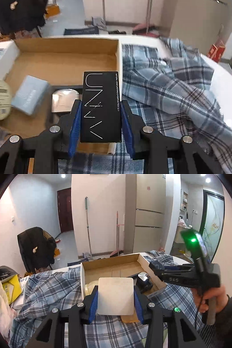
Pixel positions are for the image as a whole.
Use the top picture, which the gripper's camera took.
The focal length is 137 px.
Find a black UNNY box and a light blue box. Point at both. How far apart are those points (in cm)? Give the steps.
Black UNNY box: pixel (101, 107), depth ≈ 11.3 cm
Light blue box: pixel (31, 95), depth ≈ 19.3 cm
Difference in the image plane ≈ 10.9 cm
Depth difference = 19.3 - 11.3 = 8.0 cm
Straight-line distance = √(difference in the image plane² + depth difference²) = √(10.9² + 8.0²) = 13.5 cm
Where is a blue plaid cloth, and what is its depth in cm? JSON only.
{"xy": [173, 89], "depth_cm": 17.7}
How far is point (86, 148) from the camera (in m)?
0.151
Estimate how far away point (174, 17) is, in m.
0.956
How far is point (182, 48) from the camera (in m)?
0.246
